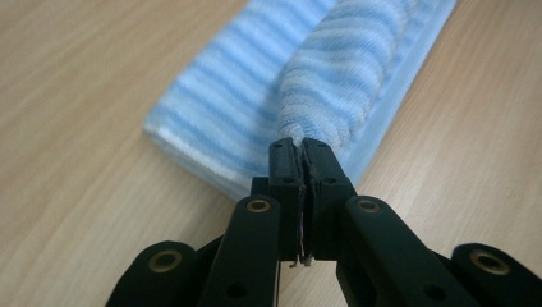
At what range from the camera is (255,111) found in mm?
185

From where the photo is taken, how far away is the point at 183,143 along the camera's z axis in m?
0.170

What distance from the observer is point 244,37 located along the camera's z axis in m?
0.198

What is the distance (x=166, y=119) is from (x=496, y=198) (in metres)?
0.211

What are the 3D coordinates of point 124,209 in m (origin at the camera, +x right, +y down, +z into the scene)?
(-0.088, 0.033, 0.166)

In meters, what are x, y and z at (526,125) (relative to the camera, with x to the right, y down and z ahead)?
(0.173, -0.019, 0.187)

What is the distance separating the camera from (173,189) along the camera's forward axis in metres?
0.170

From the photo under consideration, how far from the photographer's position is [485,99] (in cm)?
19.4

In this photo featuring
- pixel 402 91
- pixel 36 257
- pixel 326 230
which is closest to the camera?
pixel 326 230

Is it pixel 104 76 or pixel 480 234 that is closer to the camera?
pixel 480 234

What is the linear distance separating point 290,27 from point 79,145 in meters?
0.166

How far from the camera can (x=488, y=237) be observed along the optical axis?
0.162 meters

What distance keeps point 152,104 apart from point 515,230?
9.54 inches

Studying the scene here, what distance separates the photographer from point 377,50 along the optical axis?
17.3 cm

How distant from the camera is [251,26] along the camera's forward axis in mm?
200

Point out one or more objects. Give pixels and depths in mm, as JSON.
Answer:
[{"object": "towel", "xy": [332, 90], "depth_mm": 167}]

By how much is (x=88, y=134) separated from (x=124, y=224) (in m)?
0.067

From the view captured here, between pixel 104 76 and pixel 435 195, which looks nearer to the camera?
pixel 435 195
